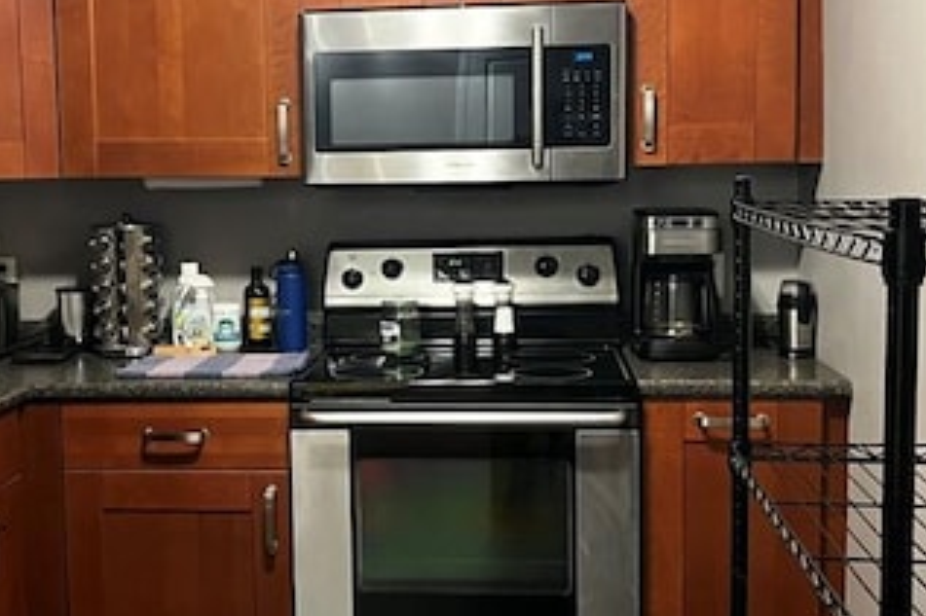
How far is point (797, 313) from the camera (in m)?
3.14
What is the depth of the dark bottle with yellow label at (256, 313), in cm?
342.6
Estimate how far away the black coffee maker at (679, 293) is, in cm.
316.0
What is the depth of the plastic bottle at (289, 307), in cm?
339.1
